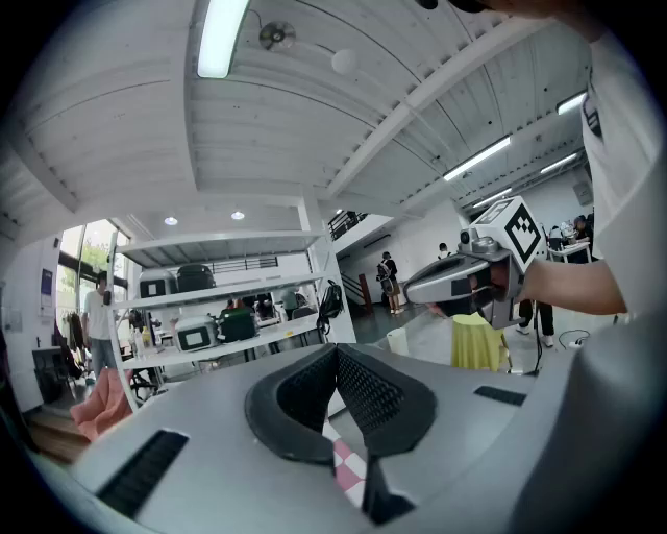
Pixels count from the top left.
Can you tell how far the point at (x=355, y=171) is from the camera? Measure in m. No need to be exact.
2.0 m
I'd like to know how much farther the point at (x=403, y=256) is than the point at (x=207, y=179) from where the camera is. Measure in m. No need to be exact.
3.2 m
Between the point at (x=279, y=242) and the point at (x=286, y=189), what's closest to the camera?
the point at (x=279, y=242)
